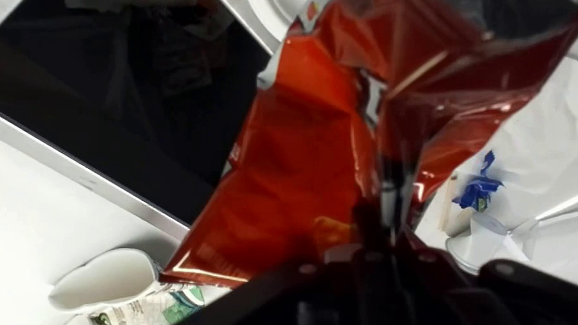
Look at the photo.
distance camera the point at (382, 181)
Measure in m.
About 0.132 metres from the camera.
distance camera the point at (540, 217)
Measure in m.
About 0.486 metres from the camera.
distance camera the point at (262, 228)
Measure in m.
About 0.153 metres from the camera.
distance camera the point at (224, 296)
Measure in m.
About 0.107 metres from the camera.
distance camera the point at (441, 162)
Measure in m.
About 0.140 metres from the camera.
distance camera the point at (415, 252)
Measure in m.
About 0.129 metres from the camera.
